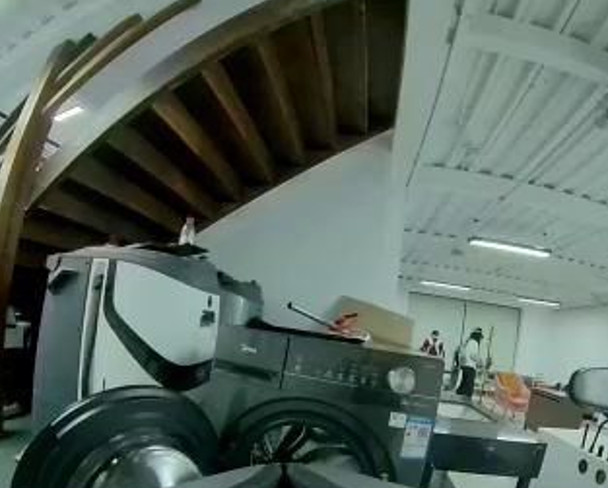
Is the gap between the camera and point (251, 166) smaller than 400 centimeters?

yes

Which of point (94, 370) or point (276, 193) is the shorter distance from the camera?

Point (94, 370) is closer.

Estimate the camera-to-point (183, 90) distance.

I'd say 147 centimeters.

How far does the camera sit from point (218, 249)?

Point (218, 249) sits about 242 centimeters away.

